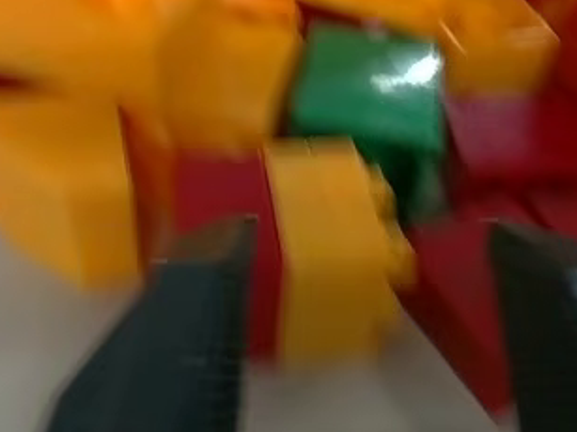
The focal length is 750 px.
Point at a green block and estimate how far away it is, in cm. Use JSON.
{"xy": [369, 85], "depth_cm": 16.0}
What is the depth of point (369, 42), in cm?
17.0
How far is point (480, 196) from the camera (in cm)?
16.4
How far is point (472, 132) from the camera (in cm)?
16.6
